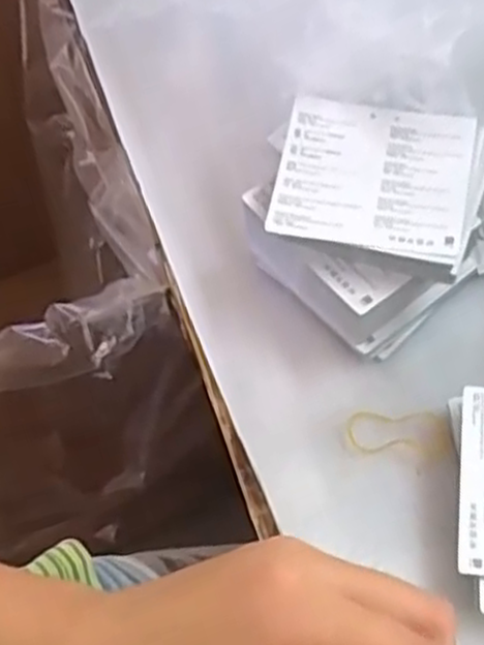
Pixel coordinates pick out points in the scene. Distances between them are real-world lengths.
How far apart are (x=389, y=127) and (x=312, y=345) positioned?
12.5cm

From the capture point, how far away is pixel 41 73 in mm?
983

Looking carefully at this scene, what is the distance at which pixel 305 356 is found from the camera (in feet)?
1.521

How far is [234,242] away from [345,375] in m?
0.115

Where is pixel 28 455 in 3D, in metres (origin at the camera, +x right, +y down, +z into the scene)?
(-0.195, 0.125, 0.747)

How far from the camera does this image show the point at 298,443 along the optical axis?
1.440ft

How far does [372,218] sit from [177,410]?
16.23 inches

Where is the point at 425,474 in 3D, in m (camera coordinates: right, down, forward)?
(0.098, 0.082, 0.415)

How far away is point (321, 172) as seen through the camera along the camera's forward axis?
1.465ft

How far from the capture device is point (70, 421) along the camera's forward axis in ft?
2.460

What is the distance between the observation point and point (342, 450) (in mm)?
432

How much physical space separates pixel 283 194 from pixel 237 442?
13.5cm

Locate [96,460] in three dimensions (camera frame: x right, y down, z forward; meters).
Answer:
(-0.138, 0.135, 0.773)

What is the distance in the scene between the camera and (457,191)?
1.416 ft

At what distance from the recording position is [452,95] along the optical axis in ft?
1.525

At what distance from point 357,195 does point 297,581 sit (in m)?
0.270

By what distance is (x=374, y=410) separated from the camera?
438 millimetres
